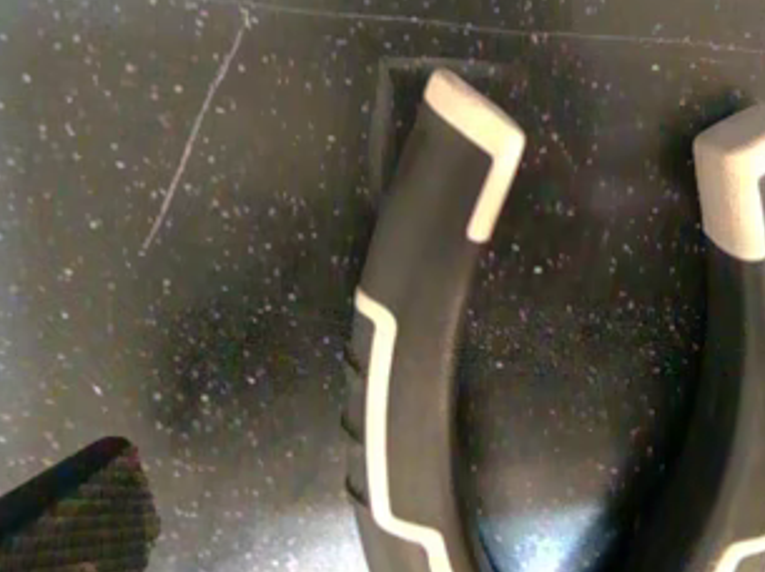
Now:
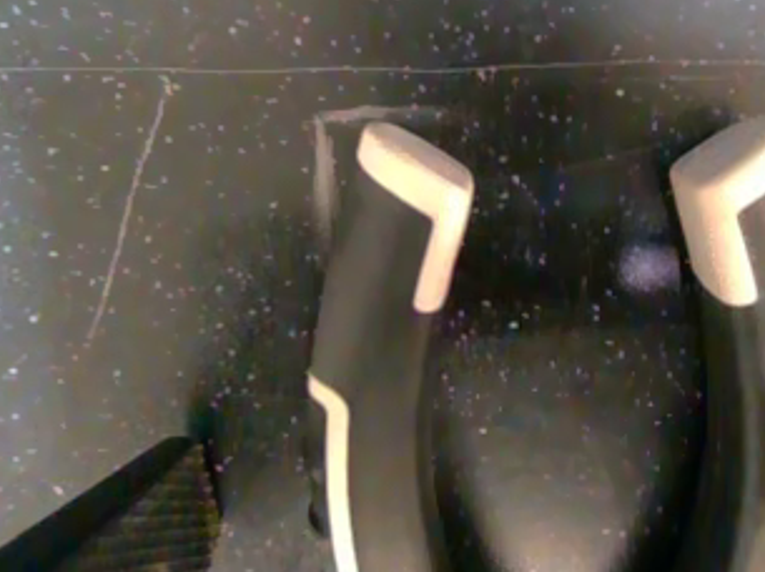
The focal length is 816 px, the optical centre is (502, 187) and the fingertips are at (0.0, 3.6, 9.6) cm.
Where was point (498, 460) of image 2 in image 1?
[510, 393]
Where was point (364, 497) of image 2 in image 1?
[401, 406]
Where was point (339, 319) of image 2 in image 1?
[394, 243]
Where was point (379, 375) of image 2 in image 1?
[426, 296]
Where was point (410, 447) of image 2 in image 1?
[446, 365]
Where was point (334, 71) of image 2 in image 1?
[402, 21]
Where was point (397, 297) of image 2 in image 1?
[451, 226]
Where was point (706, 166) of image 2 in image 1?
[733, 136]
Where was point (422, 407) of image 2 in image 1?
[459, 331]
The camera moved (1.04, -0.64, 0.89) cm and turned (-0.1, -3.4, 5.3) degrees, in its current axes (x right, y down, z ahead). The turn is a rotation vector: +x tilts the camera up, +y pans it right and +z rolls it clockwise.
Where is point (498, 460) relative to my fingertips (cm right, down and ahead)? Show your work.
Same point in image 1: (510, 393)
Lens distortion: small
Without the rotation = (510, 393) rotated by (0.1, 3.4, -5.3) degrees = (577, 388)
Shift in x = 577 - 498 = 79 px
Pixels from centre = 577 - 502 = 75 px
Depth = (focal length * move right - pixels from centre * move ahead) / shift = (816 * 1.04 - 75 * 0.89) / 79 = (848.64 - 66.75) / 79 = 781.89 / 79 = 9.9 cm
Right of the camera = (x - centre x) * depth / focal length = (498 - 502) * 9.9 / 816 = 0.0 cm
Down from the camera = (y - centre y) * depth / focal length = (460 - 187) * 9.9 / 816 = 3.3 cm
From the fingertips = (right, down, depth) - fingertips = (0.0, 3.3, 9.9) - (0.0, 3.6, 9.6) = (0.0, -0.3, 0.3) cm
Between the fingers? yes
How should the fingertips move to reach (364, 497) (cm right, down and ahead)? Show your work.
Same point in image 1: (401, 406)
Lens distortion: small
Without the rotation = (401, 406) rotated by (0.1, 3.4, -5.3) degrees = (470, 410)
Shift in x = 470 - 364 = 106 px
Pixels from centre = 470 - 502 = -32 px
Depth = (focal length * move right - pixels from centre * move ahead) / shift = (816 * 1.04 - (-32) * 0.89) / 106 = (848.64 - (-28.48)) / 106 = 877.12 / 106 = 8.3 cm
Right of the camera = (x - centre x) * depth / focal length = (364 - 502) * 8.3 / 816 = -1.4 cm
Down from the camera = (y - centre y) * depth / focal length = (497 - 187) * 8.3 / 816 = 3.2 cm
From the fingertips = (right, down, depth) - fingertips = (-1.4, 3.2, 8.3) - (0.0, 3.6, 9.6) = (-1.4, -0.4, -1.3) cm
Between the fingers? maybe
